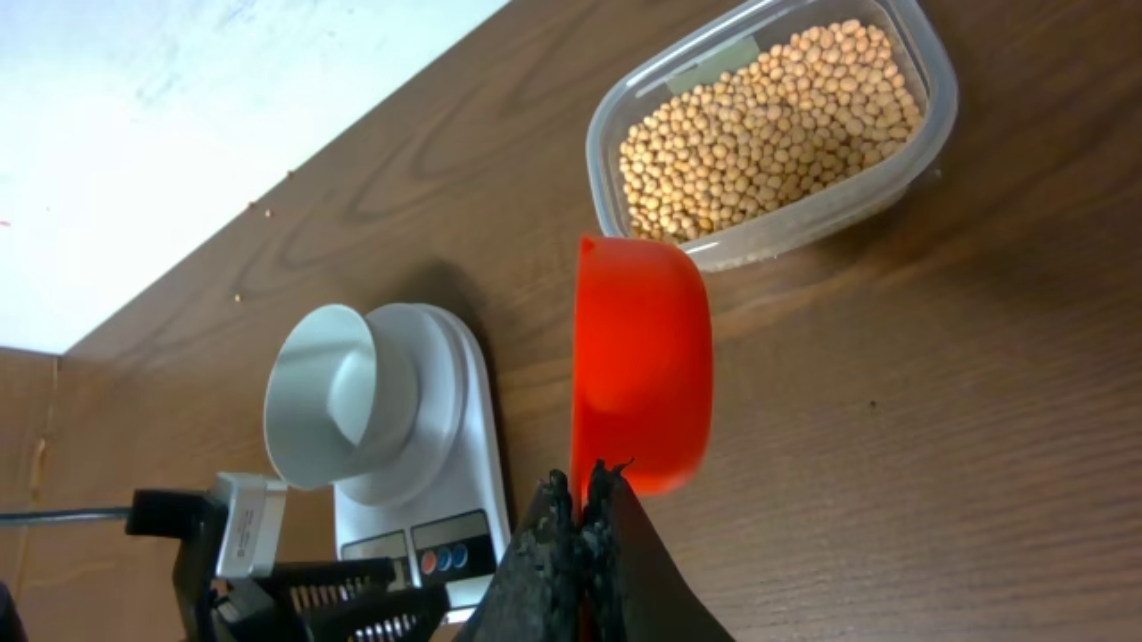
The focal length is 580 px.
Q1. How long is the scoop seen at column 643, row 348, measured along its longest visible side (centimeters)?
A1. I make the scoop seen at column 643, row 348 about 5 cm.

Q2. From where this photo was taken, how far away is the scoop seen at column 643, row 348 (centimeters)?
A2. Looks like 11 cm.

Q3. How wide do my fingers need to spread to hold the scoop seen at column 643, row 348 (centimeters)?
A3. Somewhere near 3 cm.

